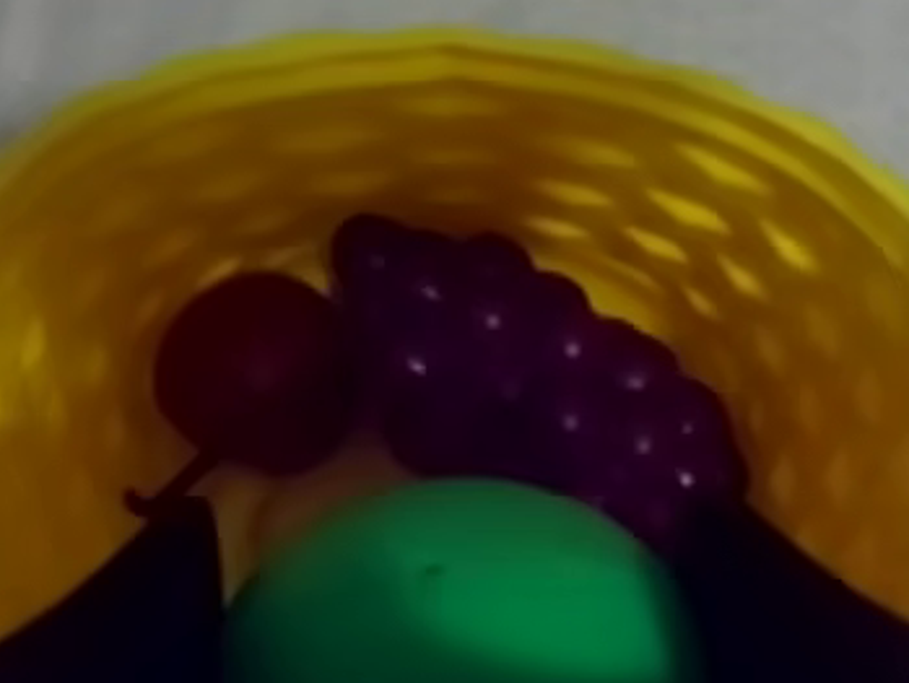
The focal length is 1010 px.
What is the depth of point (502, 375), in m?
0.23
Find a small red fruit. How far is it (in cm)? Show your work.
Location: (248, 370)
Edges: (239, 276), (262, 472)
Size in pixels = sqrt((262 - 239)^2 + (472 - 276)^2) = 197 px
Real size ≈ 4.9 cm
Distance from the camera = focal length * real size / size in pixels = 1010 * 4.9 / 197 = 25.1 cm
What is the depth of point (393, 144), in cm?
22.2
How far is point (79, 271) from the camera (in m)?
0.22
